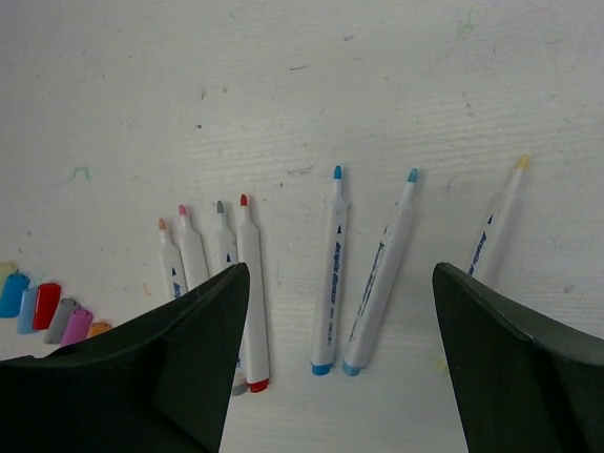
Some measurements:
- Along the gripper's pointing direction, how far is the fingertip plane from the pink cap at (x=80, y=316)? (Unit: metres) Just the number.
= 0.036
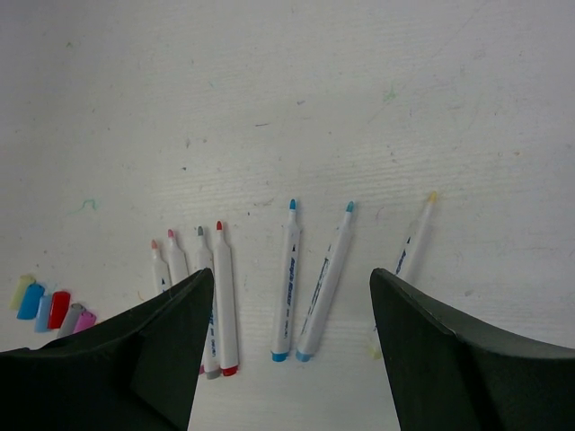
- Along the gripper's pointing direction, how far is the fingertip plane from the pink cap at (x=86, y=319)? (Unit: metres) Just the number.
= 0.042
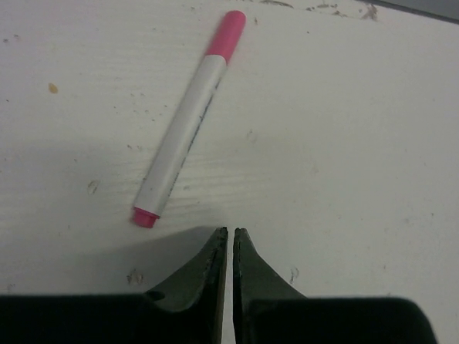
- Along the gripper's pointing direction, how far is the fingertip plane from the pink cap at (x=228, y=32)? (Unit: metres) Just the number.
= 0.085
